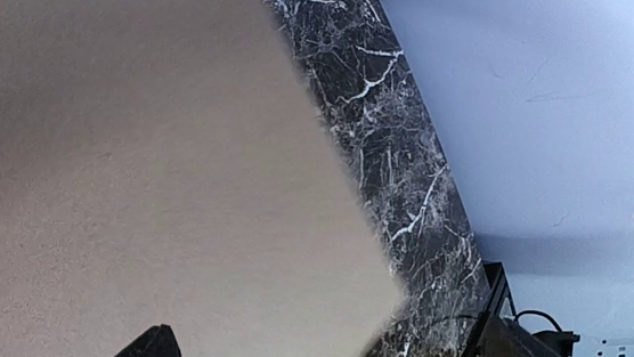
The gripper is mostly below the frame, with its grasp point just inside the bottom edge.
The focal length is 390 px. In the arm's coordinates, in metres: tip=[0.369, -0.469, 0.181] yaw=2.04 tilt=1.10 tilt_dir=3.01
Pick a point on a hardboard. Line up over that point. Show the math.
Hardboard: at (159, 180)
Where the gripper would land: (127, 312)
Offset right in the picture ≈ 0.012 m
Offset up in the picture ≈ 0.084 m
Picture right, in the arm's axes = (cos(yaw), sin(yaw)) = (cos(2.04), sin(2.04)) = (-0.452, 0.892)
Picture up, in the arm's axes = (-sin(yaw), cos(yaw)) = (-0.892, -0.452)
Move = offset right × picture right + offset up × picture up = 0.012 × (-0.452, 0.892) + 0.084 × (-0.892, -0.452) = (-0.080, -0.027) m
New position = tip + move = (0.369, -0.469) + (-0.080, -0.027) = (0.289, -0.496) m
Distance to move = √((-0.080)² + (-0.027)²) = 0.084 m
Lined up already (within 0.02 m)? 0.084 ≥ 0.02, so no
